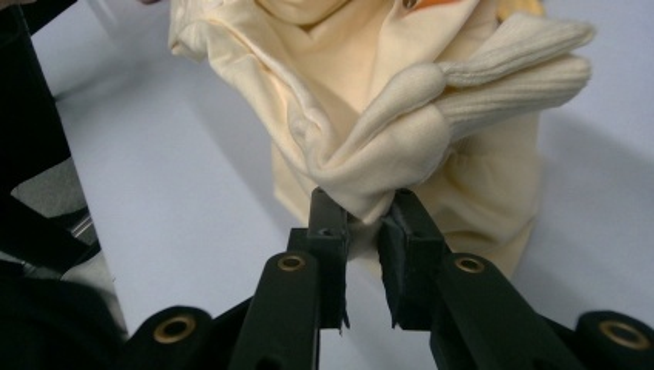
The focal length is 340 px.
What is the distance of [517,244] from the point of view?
0.129 meters

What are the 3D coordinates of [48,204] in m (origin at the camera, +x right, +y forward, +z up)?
(-1.112, 1.330, -0.077)

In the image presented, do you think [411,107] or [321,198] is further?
[321,198]

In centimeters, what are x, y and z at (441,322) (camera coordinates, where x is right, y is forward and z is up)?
(2.3, 6.7, -2.8)

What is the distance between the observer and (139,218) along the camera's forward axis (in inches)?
8.80

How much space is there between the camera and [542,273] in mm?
132

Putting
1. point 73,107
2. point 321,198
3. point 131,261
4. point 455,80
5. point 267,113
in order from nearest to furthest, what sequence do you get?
point 455,80, point 321,198, point 267,113, point 131,261, point 73,107

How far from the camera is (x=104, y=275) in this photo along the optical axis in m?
0.340

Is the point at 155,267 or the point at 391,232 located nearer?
the point at 391,232

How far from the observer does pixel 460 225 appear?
0.129 metres

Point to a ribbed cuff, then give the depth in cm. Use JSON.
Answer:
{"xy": [512, 65], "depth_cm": 7.0}

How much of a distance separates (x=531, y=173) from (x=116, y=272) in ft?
0.778

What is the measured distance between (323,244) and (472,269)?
3.2 centimetres

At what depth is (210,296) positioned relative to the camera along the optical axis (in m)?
0.179

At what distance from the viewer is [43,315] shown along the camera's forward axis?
300 mm

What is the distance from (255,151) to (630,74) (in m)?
0.197

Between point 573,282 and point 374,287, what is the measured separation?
7.8cm

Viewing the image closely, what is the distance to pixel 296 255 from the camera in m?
0.071
